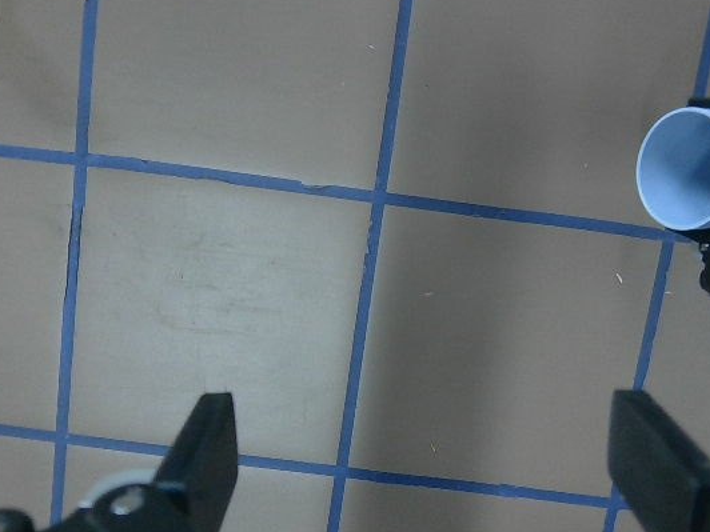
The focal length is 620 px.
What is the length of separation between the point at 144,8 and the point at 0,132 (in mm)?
150

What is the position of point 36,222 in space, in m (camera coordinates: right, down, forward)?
(-0.254, -0.035, 0.499)

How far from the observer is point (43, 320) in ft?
1.666

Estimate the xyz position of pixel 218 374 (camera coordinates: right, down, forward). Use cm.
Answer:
(-11.2, 8.9, 51.2)

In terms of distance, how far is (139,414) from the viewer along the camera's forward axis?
0.516 m

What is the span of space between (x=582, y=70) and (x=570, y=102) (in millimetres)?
27

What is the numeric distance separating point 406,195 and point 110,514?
0.417 m

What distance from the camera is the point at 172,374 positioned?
20.16 inches

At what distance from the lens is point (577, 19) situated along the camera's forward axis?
480 mm

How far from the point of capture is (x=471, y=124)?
48.9cm

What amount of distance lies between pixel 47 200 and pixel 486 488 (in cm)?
43.0

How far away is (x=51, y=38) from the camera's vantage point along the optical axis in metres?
0.481

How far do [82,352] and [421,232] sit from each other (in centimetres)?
29.3

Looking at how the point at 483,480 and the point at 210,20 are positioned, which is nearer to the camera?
the point at 210,20

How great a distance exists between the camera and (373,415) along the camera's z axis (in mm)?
515

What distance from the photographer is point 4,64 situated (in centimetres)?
48.3

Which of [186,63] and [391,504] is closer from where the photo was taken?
[186,63]

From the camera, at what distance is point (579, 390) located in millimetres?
514

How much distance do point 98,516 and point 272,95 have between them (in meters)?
0.426

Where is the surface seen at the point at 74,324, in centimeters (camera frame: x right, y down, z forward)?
(-22.8, 4.8, 50.8)
